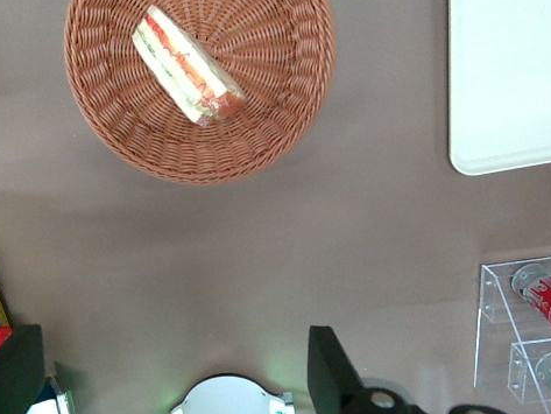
Input: fingers to the round reddish-brown wicker basket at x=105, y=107 how far
A: 74.1 centimeters
B: 132.8 centimeters
C: 41.3 centimeters
D: 23.0 centimeters
Output: C
Input: After going 71 centimeters forward, am I still short of the sandwich?
A: Yes
B: No
Output: B
Input: Up or down from the gripper's aim in the wrist cam: how far to the sandwich?
A: 12.2 centimeters down
B: 12.2 centimeters up
Output: B
